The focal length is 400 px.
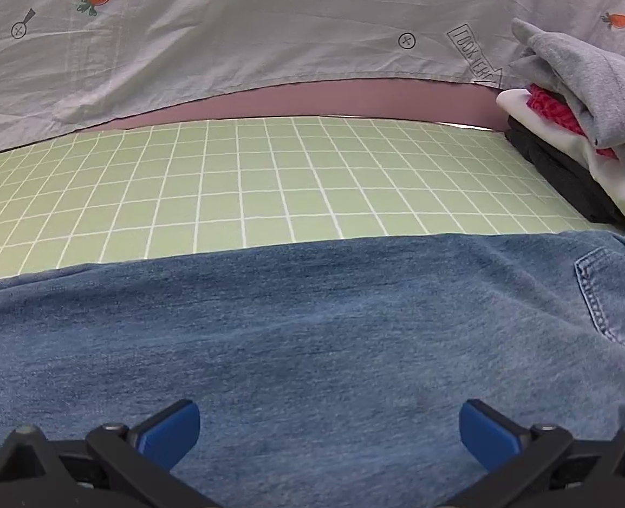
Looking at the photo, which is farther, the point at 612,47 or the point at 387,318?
the point at 612,47

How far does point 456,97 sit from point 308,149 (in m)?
0.295

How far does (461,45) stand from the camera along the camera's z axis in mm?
544

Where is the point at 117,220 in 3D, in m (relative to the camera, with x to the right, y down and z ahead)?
(-0.169, -0.033, 0.322)

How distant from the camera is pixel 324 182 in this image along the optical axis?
392mm

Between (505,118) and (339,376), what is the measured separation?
0.591m

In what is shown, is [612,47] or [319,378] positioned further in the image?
[612,47]

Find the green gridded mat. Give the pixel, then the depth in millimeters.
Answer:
(271, 182), 384 millimeters

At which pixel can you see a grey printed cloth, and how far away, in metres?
(216, 25), 0.466 metres

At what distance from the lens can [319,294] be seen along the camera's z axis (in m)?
0.240

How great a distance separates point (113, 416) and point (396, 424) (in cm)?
13.3

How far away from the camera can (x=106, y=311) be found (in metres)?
0.212

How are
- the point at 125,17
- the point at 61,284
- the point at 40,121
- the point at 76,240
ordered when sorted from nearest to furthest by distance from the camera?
the point at 61,284 → the point at 76,240 → the point at 125,17 → the point at 40,121

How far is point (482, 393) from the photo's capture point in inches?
6.83

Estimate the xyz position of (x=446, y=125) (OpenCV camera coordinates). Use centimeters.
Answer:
(20.6, -20.5, 58.9)

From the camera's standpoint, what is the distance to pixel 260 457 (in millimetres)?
152

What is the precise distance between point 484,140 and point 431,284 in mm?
409

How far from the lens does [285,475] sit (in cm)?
14.2

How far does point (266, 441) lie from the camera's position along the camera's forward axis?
161mm
